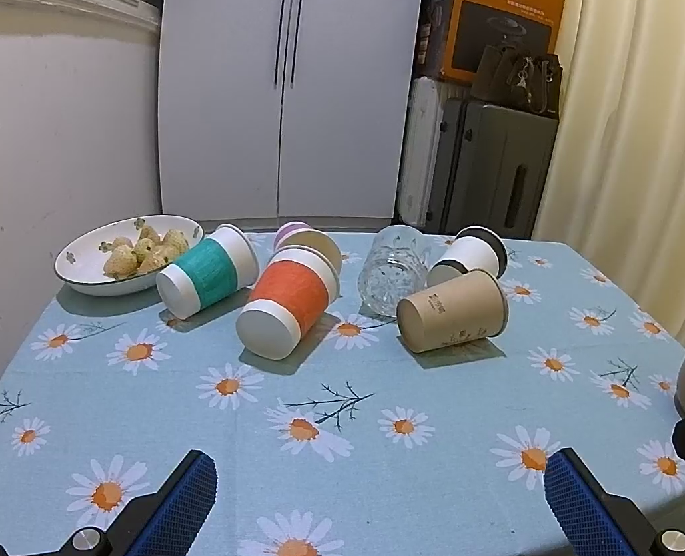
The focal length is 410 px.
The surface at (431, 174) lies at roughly 1500 mm from the camera.
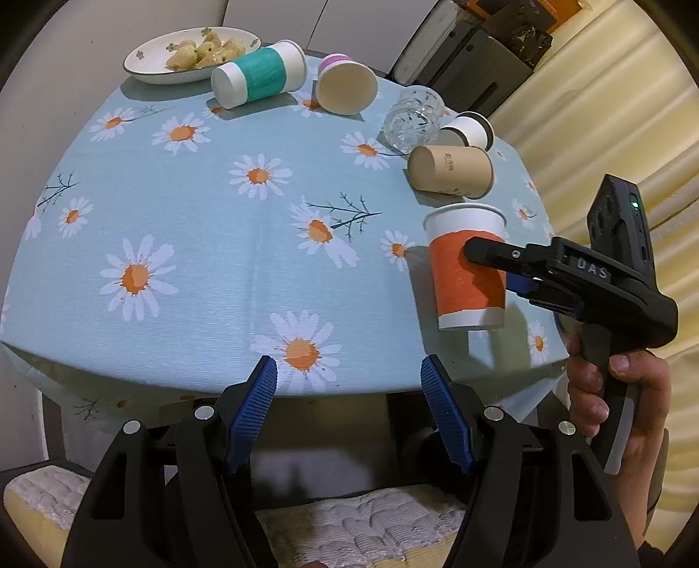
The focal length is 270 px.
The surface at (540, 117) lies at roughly 774 mm from the camera.
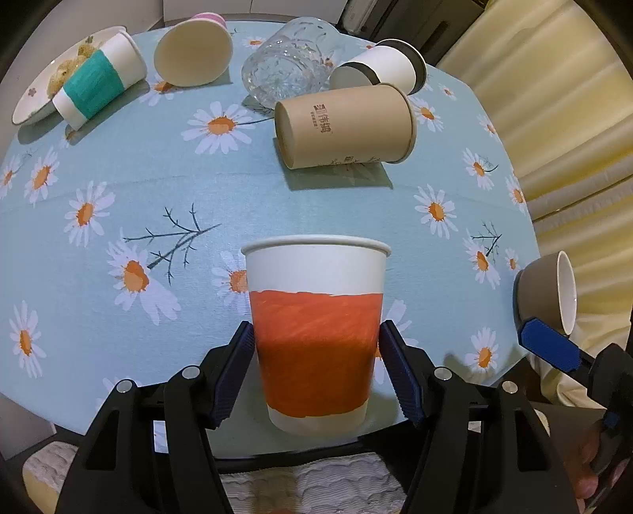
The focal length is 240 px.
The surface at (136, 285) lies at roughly 128 mm from the camera.
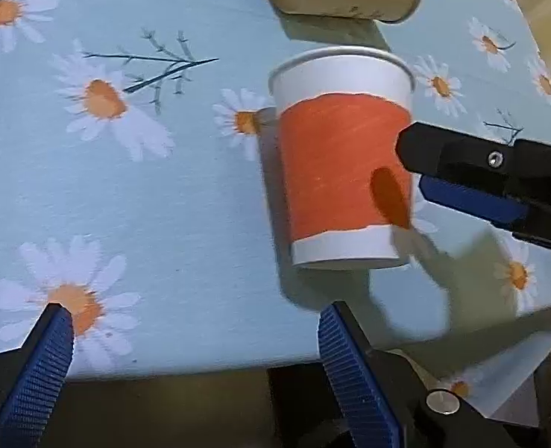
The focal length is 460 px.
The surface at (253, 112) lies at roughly 242 mm from the camera.
